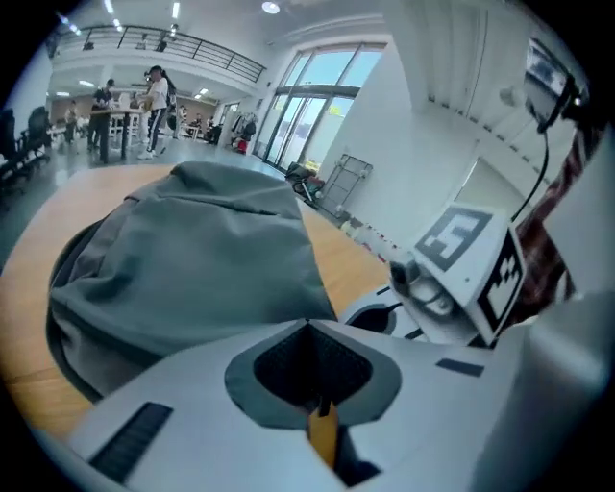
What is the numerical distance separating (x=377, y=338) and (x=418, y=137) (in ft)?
9.52

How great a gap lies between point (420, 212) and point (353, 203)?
1.09m

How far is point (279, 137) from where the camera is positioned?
11.875 ft

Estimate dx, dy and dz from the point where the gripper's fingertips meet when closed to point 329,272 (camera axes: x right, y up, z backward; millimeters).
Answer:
(48, -5, -231)

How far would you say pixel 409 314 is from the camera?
9.3cm

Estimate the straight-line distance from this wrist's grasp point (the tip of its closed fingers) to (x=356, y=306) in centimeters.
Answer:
5.9

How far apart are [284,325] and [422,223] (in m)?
2.48

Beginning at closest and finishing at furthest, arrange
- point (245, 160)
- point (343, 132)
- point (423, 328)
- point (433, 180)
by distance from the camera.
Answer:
point (423, 328)
point (433, 180)
point (343, 132)
point (245, 160)

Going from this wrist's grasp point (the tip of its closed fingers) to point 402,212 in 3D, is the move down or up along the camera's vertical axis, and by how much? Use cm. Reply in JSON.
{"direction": "up", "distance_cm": 59.7}

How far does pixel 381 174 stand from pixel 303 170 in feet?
4.92

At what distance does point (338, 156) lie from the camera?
241.1cm

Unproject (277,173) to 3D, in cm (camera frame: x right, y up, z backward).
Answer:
(-72.7, 190.1, -341.7)

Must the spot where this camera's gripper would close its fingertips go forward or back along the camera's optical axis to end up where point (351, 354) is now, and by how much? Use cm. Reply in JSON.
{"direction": "back", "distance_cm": 4.7}

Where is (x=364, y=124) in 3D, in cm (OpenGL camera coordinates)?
(104.9, 221.0, -202.0)

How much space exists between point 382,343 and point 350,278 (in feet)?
0.98

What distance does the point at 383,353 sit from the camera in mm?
56

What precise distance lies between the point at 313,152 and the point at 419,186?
2.39 metres

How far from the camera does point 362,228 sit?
2262mm

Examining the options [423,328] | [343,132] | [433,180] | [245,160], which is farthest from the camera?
[245,160]

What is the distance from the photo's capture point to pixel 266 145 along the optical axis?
387.2cm

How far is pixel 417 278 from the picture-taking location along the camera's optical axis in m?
0.10

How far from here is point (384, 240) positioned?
2.10m

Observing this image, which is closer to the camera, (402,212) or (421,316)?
(421,316)

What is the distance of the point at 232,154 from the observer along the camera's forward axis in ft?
11.18

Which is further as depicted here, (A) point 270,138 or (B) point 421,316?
(A) point 270,138

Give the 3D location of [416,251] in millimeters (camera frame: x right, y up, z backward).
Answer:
(91, -3, -102)

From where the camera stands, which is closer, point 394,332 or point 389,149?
point 394,332
